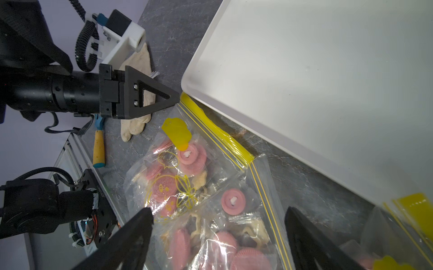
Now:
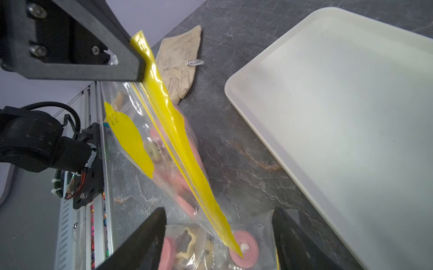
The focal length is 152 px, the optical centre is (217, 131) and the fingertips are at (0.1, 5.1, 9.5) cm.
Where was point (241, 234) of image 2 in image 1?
[228, 192]
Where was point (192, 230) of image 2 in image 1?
[195, 212]
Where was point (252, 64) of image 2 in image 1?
[197, 56]
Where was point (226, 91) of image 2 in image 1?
[183, 88]
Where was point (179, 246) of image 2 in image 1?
[189, 229]
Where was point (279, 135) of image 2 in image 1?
[238, 105]
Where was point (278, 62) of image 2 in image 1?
[217, 44]
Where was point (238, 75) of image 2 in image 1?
[189, 70]
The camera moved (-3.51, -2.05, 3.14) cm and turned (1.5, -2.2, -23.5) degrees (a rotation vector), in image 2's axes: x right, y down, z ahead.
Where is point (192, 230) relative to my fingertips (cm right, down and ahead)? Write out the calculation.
Match in image 1: (195, 212)
Lens distortion: small
Corrected for the turn = (195, 212) rotated by (-1.5, 2.2, 23.5) degrees = (169, 202)
Disparity in y = 202 − 230 = -28 px
Pixels from centre = 202 − 131 = 71 px
Depth = (focal length × move down − pixels from centre × move ahead) / disparity = (152 × (-2.05) − 71 × 3.14) / (-28) = (-311.6 − 222.94) / (-28) = -534.54 / (-28) = 19.1 cm
Right of the camera ≈ -3.1 cm
Down from the camera ≈ 11.7 cm
Offset = (right, down, depth) − fingertips = (-3.1, 11.7, 19.1) − (0.1, 5.1, 9.5) = (-3.2, 6.6, 9.6) cm
Between the fingers? no
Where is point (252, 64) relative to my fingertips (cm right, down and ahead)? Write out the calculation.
Match in image 1: (197, 56)
Lens distortion: small, but non-square pixels can throw off triangulation
Depth by eye ≈ 27.4 cm
Right of the camera ≈ 6.3 cm
Down from the camera ≈ -11.3 cm
Offset = (right, down, depth) − fingertips = (6.3, -11.3, 27.4) − (0.1, 5.1, 9.5) = (6.2, -16.4, 17.9) cm
Between the fingers? no
